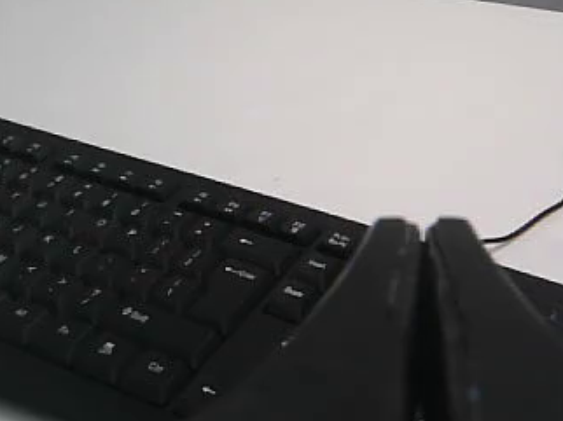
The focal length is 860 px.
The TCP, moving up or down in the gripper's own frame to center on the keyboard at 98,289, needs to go 137 mm down.
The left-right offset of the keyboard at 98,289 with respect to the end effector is 132 mm left.
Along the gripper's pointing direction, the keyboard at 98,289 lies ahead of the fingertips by 217 mm.
